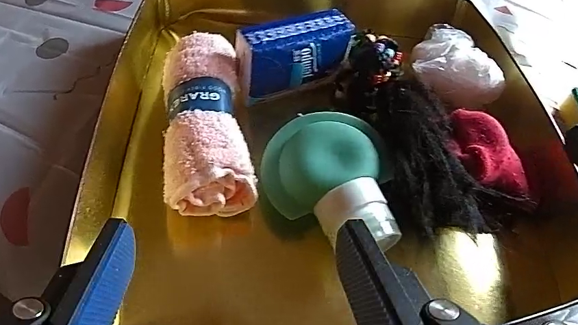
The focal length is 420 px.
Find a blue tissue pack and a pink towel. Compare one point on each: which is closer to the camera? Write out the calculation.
Blue tissue pack: pixel (283, 54), depth ~ 25.6 cm
Pink towel: pixel (207, 159), depth ~ 20.8 cm
Compare the depths: 20.8 < 25.6
Answer: pink towel
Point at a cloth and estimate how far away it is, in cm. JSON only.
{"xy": [485, 150], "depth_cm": 21.0}
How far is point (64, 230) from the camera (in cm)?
22.1
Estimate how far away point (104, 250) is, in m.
0.10
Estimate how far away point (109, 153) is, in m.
0.23
